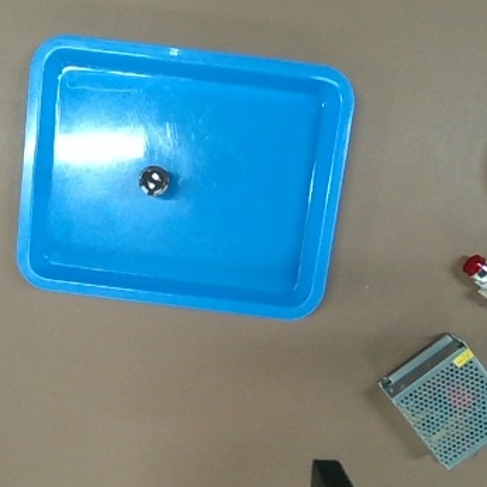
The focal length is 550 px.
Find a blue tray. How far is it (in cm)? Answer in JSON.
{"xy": [247, 134], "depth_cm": 58.5}
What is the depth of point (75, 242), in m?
0.61
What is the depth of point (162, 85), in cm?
57.8
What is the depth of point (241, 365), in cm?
62.9
